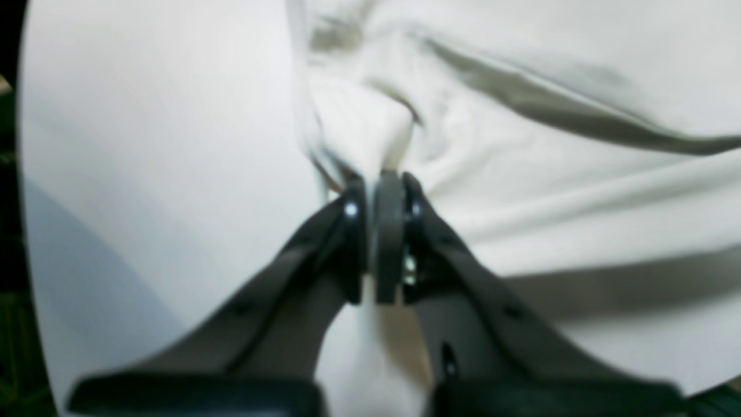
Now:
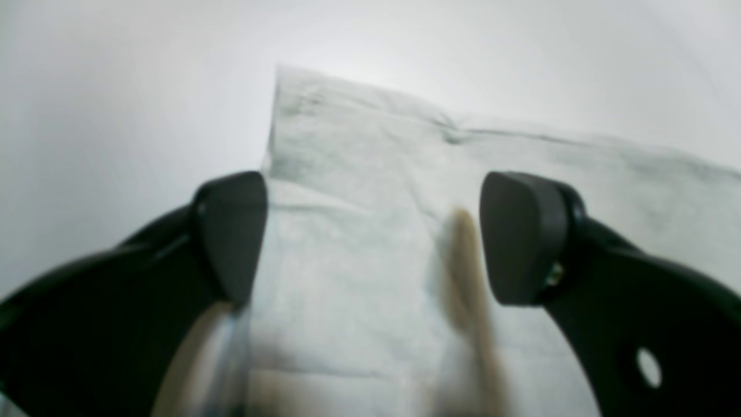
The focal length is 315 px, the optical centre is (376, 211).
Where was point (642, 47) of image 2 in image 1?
out of view
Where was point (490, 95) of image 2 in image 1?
out of view
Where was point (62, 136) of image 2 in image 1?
out of view
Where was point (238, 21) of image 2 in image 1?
out of view
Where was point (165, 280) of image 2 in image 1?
on the gripper
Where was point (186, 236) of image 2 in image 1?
on the gripper
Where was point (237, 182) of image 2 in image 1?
on the gripper
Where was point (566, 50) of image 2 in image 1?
out of view
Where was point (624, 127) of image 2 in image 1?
out of view
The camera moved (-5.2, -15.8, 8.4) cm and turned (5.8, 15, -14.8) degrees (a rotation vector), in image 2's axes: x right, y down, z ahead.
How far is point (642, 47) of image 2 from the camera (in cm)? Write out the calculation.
Same point in image 1: out of view, so can't triangulate
Depth ~ 17.5 cm
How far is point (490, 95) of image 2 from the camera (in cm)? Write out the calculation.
Same point in image 1: out of view, so can't triangulate
Depth ~ 15.4 cm
